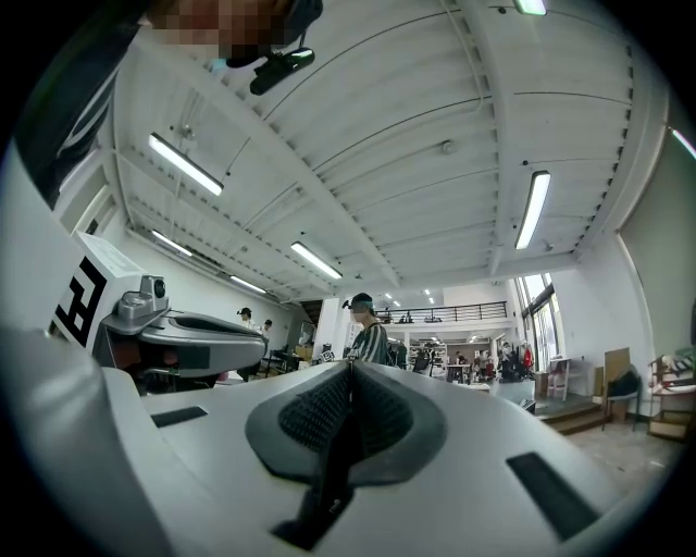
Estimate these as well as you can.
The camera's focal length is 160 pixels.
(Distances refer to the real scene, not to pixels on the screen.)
What distance separates the spot at pixel (241, 140) from the spot at pixel (277, 339)?
5.41 m.
please estimate depth for the spot at pixel (277, 339)
5.15 m.
Which is the closer of the two, the spot at pixel (384, 239) or the spot at pixel (437, 300)?
The spot at pixel (384, 239).
checking depth order, the spot at pixel (420, 248) or the spot at pixel (493, 323) nearer the camera?
The spot at pixel (420, 248).
Distance of the spot at pixel (241, 140) from the lens?
1.34 m.
distance from the spot at pixel (437, 300) to the spot at pixel (420, 248)?
3.10 m.
Depth to the spot at pixel (315, 163), please.
1.63 m.
Straight-line distance, the spot at pixel (493, 323) to the spot at pixel (384, 239)?
4.50 m.
